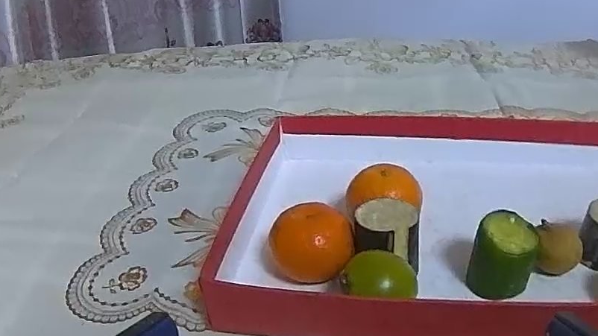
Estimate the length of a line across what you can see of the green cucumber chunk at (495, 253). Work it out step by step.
Physical size ≈ 3.3 cm
Opposite edges: (472, 248), (535, 264)
Size in pixels = √((535 - 472)² + (264 - 248)²) = 65 px
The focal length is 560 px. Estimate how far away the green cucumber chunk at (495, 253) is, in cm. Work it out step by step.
Depth = focal length × physical size / size in pixels = 560 × 3.3 / 65 = 28.4 cm
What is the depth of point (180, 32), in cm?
118.8
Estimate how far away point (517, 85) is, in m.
0.55
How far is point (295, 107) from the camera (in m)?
0.50
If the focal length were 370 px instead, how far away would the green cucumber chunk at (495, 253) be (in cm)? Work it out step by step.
Depth = focal length × physical size / size in pixels = 370 × 3.3 / 65 = 18.8 cm
